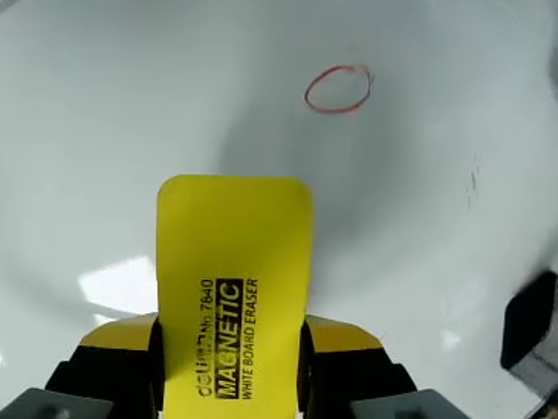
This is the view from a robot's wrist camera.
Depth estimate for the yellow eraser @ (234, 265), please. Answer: As far as I can tell, the yellow eraser @ (234, 265) is 0.089 meters from the camera.
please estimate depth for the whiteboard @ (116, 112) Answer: From the lens, the whiteboard @ (116, 112) is about 0.150 meters away.
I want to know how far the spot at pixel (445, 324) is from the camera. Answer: From the lens, the spot at pixel (445, 324) is about 0.198 meters away.
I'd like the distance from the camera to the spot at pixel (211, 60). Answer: The spot at pixel (211, 60) is at a depth of 0.155 meters.
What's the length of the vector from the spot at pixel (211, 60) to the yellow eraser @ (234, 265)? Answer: The estimated distance from the yellow eraser @ (234, 265) to the spot at pixel (211, 60) is 0.118 meters.
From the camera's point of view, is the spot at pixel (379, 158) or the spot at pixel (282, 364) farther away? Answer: Comparing the spot at pixel (282, 364) with the spot at pixel (379, 158), the object at greater depth is the spot at pixel (379, 158).
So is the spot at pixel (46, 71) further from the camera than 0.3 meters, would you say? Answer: No.
